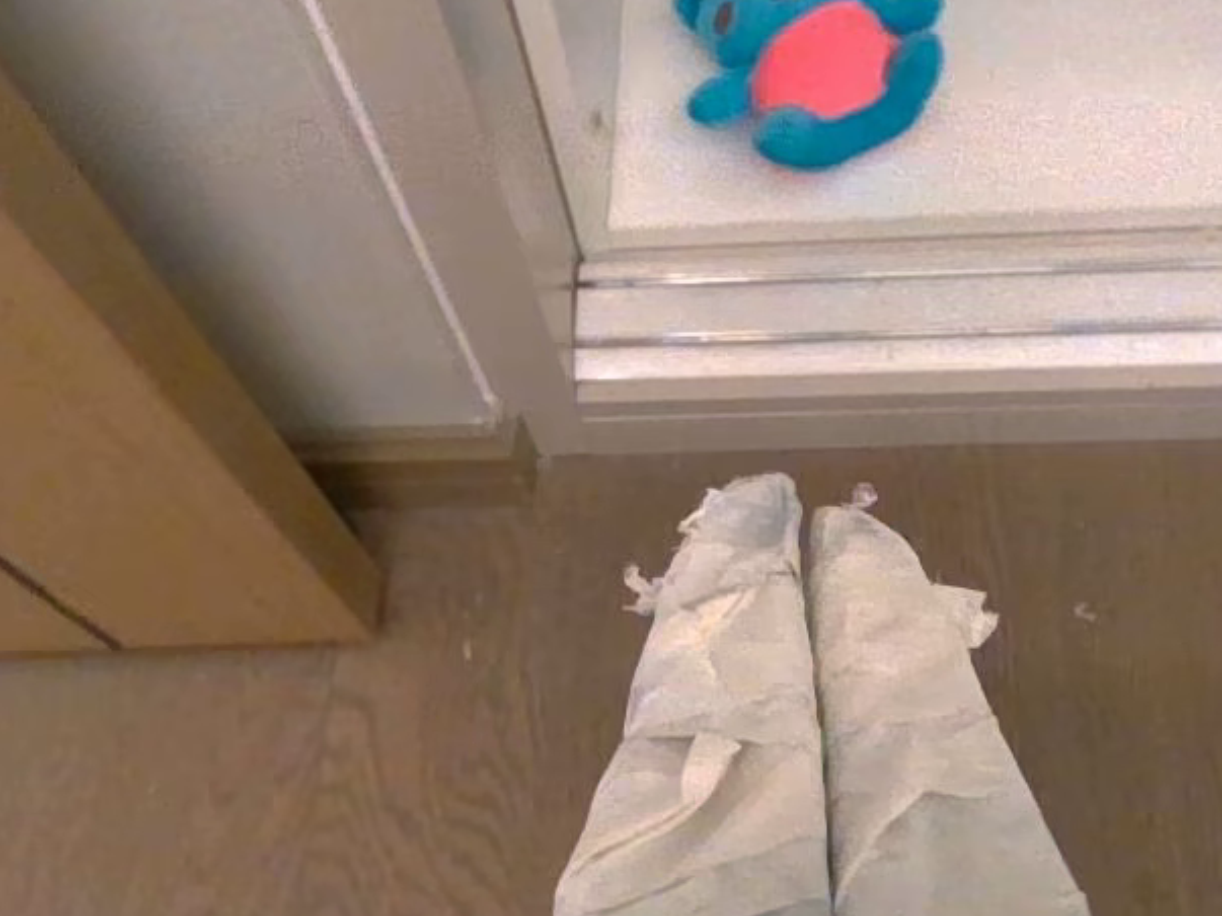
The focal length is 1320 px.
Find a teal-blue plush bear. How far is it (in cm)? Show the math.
Pixel: (819, 39)
Edge pixels: (716, 60), (940, 2)
Size in pixels = sqrt((940 - 716)^2 + (60 - 2)^2) = 231 px
Real size ≈ 12.7 cm
Distance = focal length * real size / size in pixels = 1320 * 12.7 / 231 = 72.6 cm
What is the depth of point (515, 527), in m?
0.78
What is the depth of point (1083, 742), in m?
0.69
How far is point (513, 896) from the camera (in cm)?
69.1
